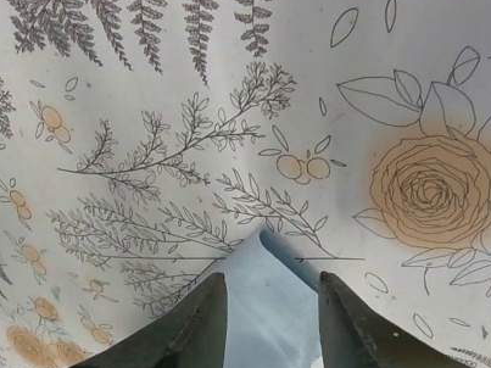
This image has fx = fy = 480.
Prompt: How far ahead of the fingertips, along the gripper's axis, is the light blue cloth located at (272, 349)? Measure in centimetres. Reply in plain English.
Response: About 0.6 centimeters.

